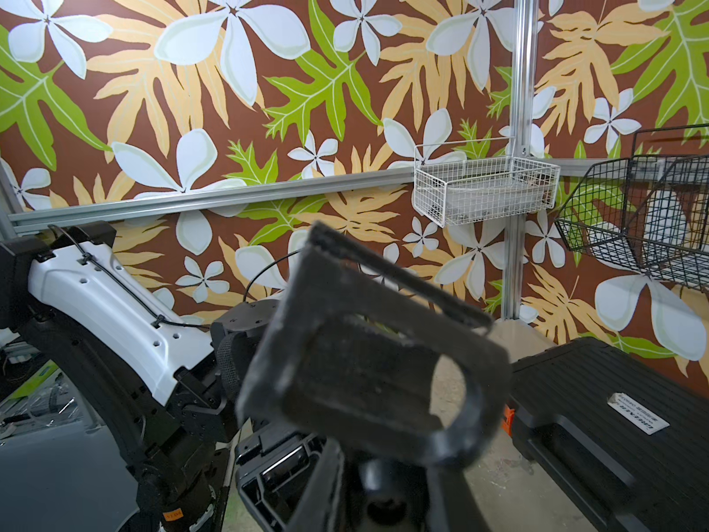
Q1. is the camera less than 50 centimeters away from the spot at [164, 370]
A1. yes

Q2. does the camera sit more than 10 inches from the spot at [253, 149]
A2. yes

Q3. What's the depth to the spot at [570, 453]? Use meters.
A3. 0.402 meters

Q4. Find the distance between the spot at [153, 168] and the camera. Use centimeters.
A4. 59.1 centimeters

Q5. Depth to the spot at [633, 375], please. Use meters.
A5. 0.460 meters

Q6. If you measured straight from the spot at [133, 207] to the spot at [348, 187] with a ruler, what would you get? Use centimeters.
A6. 40.5 centimeters

